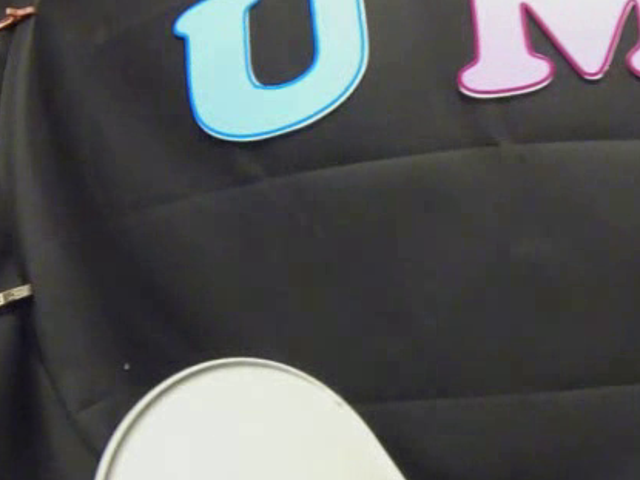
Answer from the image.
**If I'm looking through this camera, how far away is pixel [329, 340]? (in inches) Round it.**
29 in

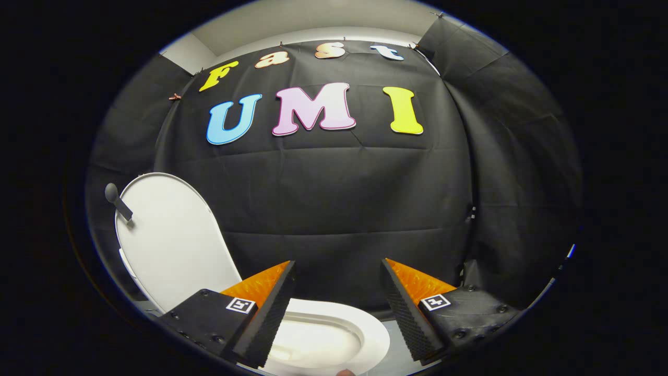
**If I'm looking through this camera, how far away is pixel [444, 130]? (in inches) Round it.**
26 in

